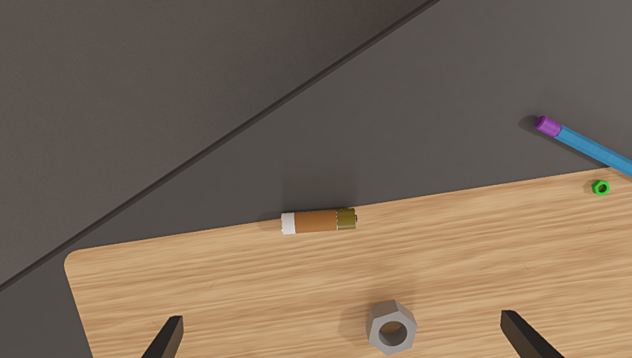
Operator: Camera distance of the battery seen at (x=319, y=221) in metres?
Robot: 0.344
Operator: In this picture, how far from the camera is the pencil seen at (x=583, y=145) in metres?
Robot: 0.339
Operator: So how far away from us is the spot at pixel (x=405, y=280) in this picture in metres?
Robot: 0.373
